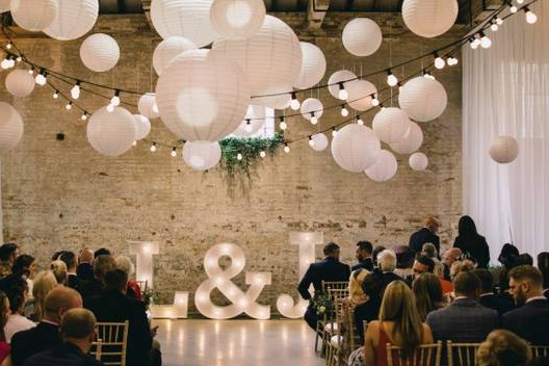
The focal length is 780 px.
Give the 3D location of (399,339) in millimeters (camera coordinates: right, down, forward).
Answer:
(746, 934, 4800)

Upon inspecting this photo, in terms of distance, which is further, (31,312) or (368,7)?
(368,7)

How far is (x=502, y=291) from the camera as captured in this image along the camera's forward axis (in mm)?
7093

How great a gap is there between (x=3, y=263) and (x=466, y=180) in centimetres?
746

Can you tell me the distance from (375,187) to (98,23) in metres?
5.25

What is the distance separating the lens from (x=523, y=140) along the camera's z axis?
33.4 feet

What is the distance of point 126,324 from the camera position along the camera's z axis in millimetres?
5346

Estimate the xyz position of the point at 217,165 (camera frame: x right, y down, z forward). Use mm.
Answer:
(-917, -279, 12523)

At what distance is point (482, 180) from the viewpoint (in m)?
11.9

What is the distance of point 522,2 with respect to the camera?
32.5ft

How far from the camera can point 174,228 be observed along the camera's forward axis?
12.6 meters

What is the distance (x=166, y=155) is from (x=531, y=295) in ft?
27.0

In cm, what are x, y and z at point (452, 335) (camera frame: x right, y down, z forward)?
(110, 94, 496)

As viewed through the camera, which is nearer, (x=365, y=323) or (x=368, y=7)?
(x=365, y=323)

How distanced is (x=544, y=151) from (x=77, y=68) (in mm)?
7289

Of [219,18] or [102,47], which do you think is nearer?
[219,18]

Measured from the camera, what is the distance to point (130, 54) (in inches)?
496

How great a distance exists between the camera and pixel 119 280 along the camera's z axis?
5807 mm

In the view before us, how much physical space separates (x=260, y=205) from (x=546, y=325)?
8.08 m

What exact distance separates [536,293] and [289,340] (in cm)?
558

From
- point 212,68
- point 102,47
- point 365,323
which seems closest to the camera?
point 212,68

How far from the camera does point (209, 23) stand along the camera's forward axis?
18.5 feet

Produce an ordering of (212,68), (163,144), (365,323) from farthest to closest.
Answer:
(163,144), (365,323), (212,68)
